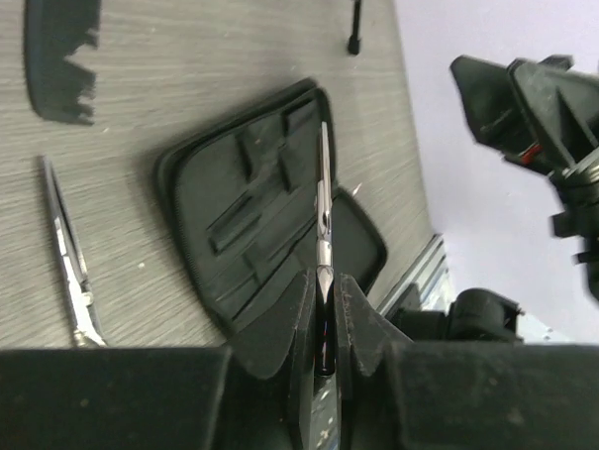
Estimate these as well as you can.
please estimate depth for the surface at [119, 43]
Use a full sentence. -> In camera coordinates, the surface at [119, 43] has a depth of 254 mm.
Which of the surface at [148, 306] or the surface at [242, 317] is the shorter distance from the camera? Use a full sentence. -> In this photo, of the surface at [148, 306] and the surface at [242, 317], the one closer to the camera is the surface at [148, 306].
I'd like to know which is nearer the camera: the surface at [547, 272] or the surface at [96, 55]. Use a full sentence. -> Between the surface at [547, 272] and the surface at [96, 55], the one that comes first in depth is the surface at [96, 55].
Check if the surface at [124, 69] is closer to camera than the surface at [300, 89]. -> Yes.
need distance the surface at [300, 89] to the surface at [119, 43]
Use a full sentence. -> A straight line from the surface at [300, 89] to the surface at [119, 43] would be 165 mm long.
